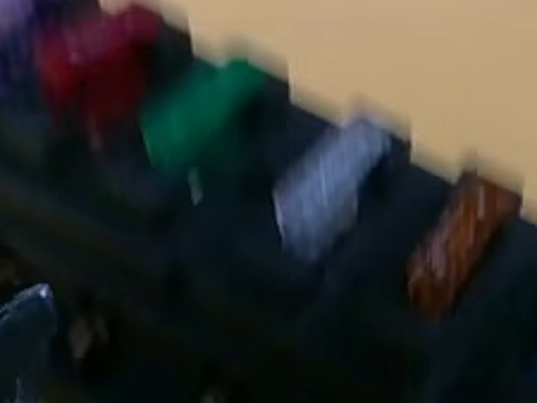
the green fuse located at [182, 122] real-world length (mm)	17
est. distance the red fuse located at [91, 75] to the green fuse located at [182, 122] (mm)	14
the red fuse located at [91, 75] depth estimate (mm)	119
